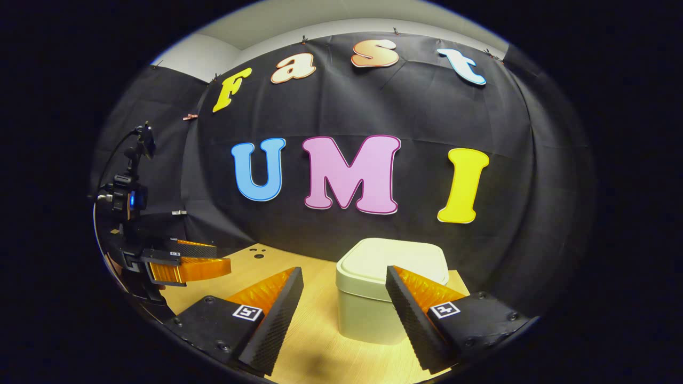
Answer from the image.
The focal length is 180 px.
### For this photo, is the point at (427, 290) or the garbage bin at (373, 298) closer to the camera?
I'd say the point at (427, 290).

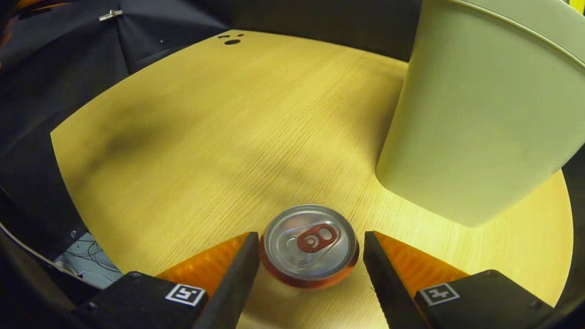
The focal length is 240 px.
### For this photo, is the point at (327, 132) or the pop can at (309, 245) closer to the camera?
I'd say the pop can at (309, 245).

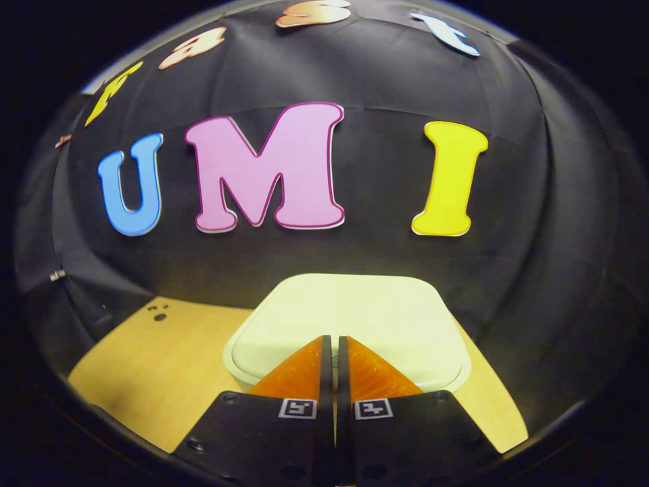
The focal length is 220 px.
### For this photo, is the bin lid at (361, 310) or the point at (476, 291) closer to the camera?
I'd say the bin lid at (361, 310).

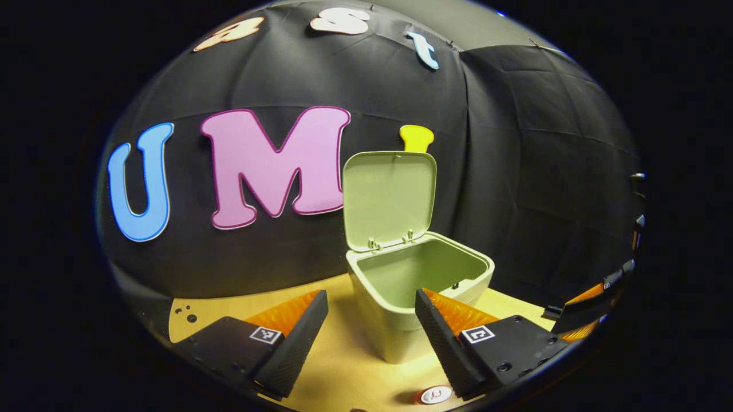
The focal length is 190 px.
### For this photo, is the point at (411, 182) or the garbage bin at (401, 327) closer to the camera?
I'd say the garbage bin at (401, 327).

